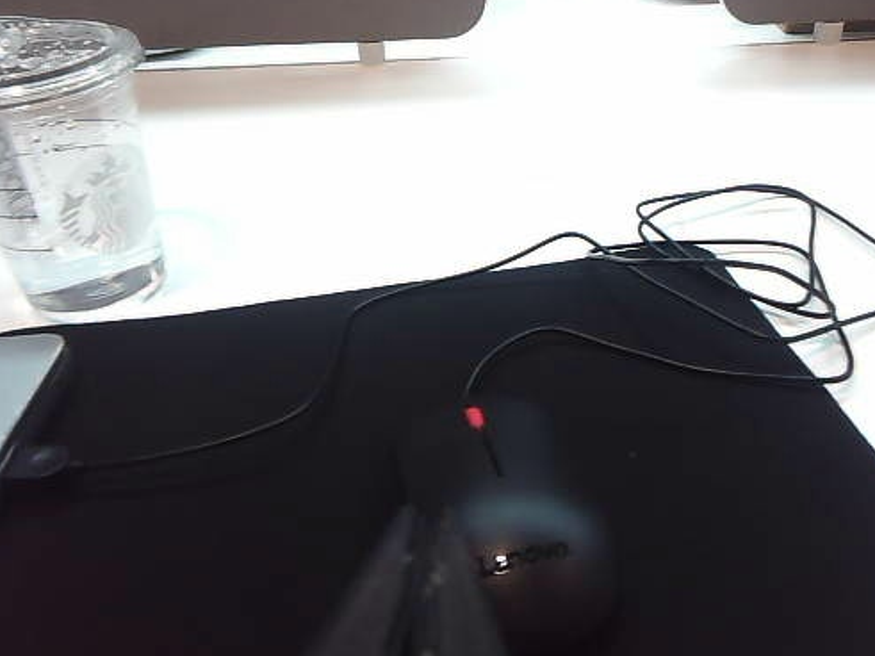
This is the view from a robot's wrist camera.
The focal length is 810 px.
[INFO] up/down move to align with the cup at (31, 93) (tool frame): 4.2 cm down
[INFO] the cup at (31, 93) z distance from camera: 32.5 cm
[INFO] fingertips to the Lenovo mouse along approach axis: 12.2 cm
